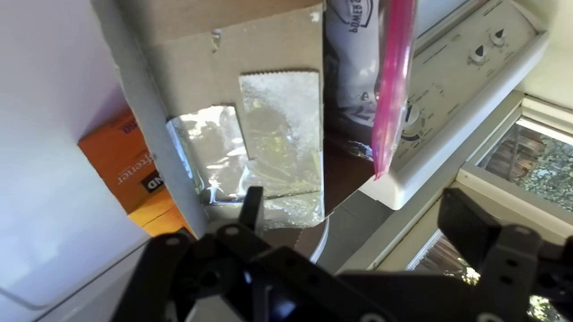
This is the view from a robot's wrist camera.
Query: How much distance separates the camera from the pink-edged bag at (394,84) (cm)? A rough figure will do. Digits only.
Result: 23
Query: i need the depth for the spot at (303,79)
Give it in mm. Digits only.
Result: 202
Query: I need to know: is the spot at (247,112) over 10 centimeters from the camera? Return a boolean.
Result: true
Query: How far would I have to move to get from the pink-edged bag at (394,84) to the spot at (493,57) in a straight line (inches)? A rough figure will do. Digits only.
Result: 28
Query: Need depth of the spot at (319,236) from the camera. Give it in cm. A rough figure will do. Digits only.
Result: 53
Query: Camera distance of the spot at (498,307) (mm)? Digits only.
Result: 73
